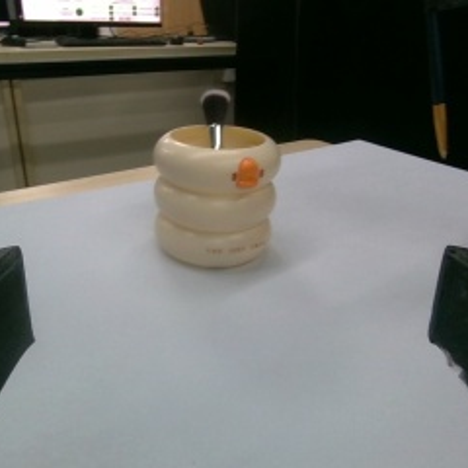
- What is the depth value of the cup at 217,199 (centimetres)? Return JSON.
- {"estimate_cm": 31.5}
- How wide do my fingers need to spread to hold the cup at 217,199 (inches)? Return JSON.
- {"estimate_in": 3.8}
